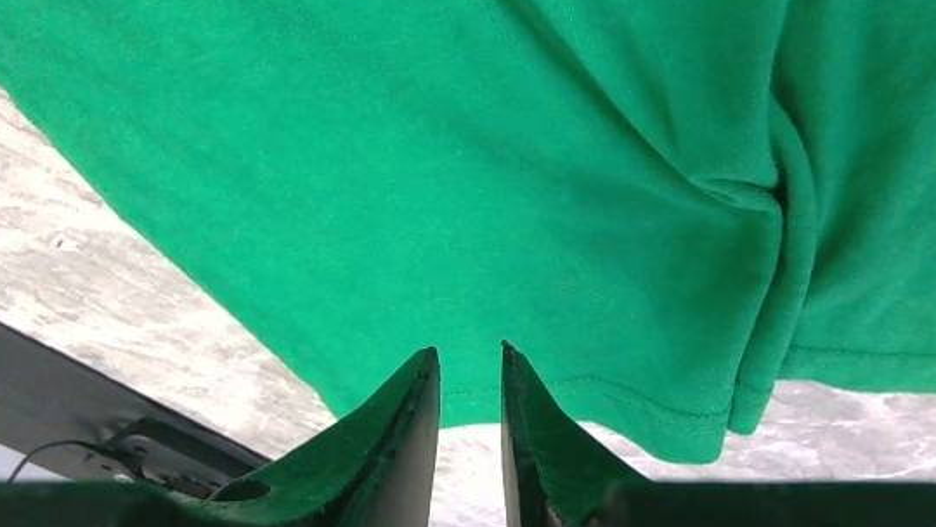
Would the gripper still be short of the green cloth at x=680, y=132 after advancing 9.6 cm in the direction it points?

No.

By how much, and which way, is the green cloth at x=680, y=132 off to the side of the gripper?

48 mm right.

